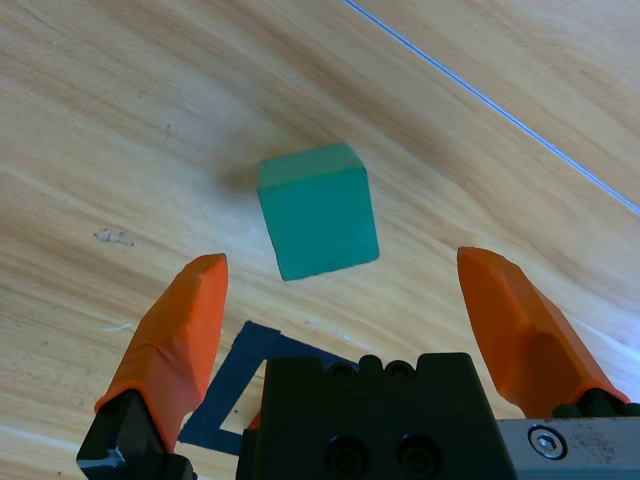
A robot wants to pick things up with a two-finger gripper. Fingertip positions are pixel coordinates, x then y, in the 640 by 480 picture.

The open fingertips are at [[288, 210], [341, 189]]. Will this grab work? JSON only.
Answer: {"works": false, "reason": "too_narrow"}

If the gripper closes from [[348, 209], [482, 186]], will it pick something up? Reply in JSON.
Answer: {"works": false, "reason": "finger_hits_object"}

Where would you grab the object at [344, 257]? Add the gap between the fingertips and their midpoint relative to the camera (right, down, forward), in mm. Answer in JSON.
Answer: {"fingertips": [[246, 216], [383, 184]], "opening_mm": 63, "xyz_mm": [-2, -19, 176]}

